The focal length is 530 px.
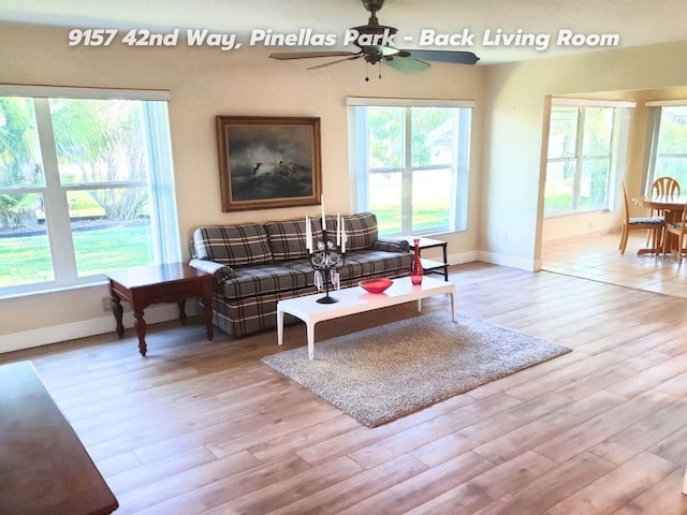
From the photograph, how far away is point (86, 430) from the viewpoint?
2904 mm

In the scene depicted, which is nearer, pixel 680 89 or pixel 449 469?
pixel 449 469

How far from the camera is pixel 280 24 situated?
3.85 m

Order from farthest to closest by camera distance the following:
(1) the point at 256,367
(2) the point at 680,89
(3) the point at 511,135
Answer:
(2) the point at 680,89 → (3) the point at 511,135 → (1) the point at 256,367

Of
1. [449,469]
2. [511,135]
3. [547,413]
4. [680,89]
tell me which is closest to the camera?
[449,469]

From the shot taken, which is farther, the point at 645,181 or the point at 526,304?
the point at 645,181

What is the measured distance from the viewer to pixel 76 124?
13.6ft

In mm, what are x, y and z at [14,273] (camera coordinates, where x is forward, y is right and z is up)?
(4082, -2549, -121)

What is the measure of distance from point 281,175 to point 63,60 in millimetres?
2019

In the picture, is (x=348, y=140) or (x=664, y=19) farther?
(x=348, y=140)

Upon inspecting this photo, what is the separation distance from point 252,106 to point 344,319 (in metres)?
2.13

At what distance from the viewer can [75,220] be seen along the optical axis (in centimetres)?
426

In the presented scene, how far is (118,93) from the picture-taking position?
4.18 metres

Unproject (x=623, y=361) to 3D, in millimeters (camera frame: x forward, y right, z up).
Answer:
(3637, 1930, -715)

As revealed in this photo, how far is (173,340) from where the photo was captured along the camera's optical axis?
4.25 m

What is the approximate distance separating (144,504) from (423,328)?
2.61 metres

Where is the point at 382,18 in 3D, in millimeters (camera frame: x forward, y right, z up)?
(3721, 277, 1687)

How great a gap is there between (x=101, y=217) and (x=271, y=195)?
1.52 m

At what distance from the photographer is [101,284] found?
4402mm

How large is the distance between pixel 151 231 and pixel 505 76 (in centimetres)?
435

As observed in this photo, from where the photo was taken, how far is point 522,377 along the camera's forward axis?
3.44 meters

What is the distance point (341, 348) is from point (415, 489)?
5.55 ft

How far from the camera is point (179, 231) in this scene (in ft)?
15.3
